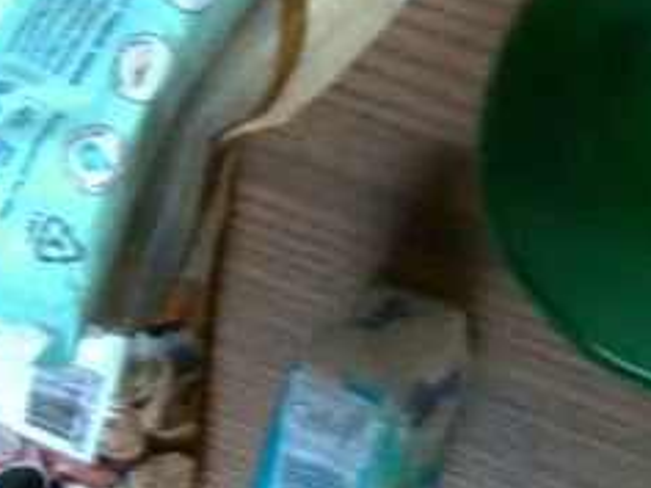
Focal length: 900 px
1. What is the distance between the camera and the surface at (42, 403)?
20.7 cm
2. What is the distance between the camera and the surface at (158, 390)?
21.1 cm
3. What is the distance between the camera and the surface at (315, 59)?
19.1 cm
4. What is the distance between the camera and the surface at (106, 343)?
19.8 cm
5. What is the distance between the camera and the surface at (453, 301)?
20.6 cm
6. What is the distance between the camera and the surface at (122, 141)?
16.7 cm
